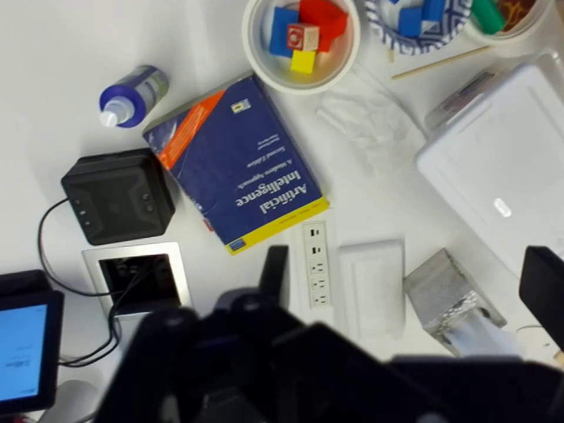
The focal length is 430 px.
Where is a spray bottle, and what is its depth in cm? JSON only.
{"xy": [136, 94], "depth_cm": 51.8}
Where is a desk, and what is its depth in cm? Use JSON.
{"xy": [13, 76], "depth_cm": 59.8}
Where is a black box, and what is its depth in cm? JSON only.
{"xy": [116, 198], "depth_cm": 62.8}
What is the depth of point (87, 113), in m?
0.632
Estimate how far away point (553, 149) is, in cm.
61.9
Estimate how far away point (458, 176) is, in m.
0.624
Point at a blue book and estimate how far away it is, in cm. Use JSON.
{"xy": [247, 159], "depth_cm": 65.5}
